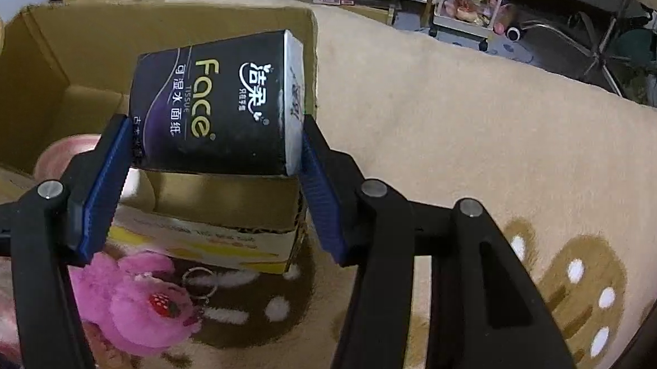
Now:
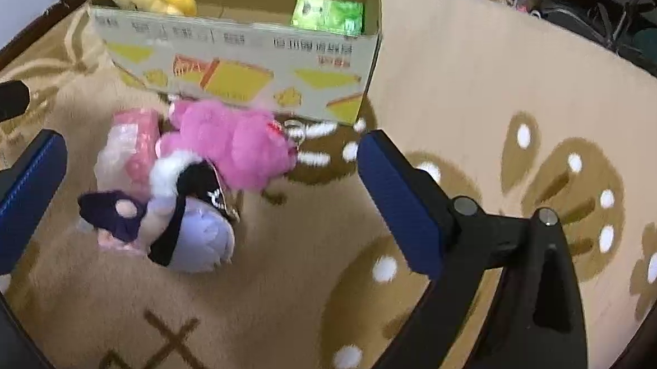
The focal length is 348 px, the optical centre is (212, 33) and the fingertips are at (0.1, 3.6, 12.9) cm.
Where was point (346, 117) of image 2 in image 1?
[269, 270]
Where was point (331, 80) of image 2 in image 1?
[234, 251]
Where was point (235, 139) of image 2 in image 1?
[113, 309]
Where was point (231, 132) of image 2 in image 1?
[109, 300]
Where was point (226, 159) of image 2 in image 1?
[107, 324]
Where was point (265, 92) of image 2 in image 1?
[153, 246]
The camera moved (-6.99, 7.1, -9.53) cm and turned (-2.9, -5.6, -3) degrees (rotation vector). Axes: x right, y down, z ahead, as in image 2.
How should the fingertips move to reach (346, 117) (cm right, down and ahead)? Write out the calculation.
In image 1: (269, 270)
Lens distortion: too large to triangulate
Depth ~ 28.1 cm
Right of the camera ~ 11.7 cm
Down from the camera ~ 7.3 cm
From the fingertips = (right, down, depth) - fingertips = (11.7, 7.3, 28.1) - (0.1, 3.6, 12.9) = (11.6, 3.7, 15.2) cm
Would the fingertips close on that exact spot? no
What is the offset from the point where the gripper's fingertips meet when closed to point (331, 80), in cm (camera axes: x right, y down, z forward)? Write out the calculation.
In image 1: (234, 251)
Lens distortion: too large to triangulate
Depth ~ 25.4 cm
Right of the camera ~ 9.1 cm
Down from the camera ~ 3.6 cm
From the fingertips = (right, down, depth) - fingertips = (9.1, 3.6, 25.4) - (0.1, 3.6, 12.9) = (9.0, 0.0, 12.5) cm
Would the fingertips close on that exact spot? no
